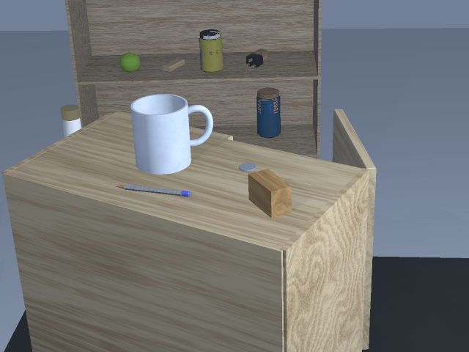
| the point at (368, 111) vs the pencil at (154, 190) nearer | the pencil at (154, 190) |
| measured depth of the block at (270, 193) | 41.3 inches |
| the point at (87, 303) depth (from camera) | 47.8 inches |
| the mug at (165, 133) distance from lens | 45.4 inches |
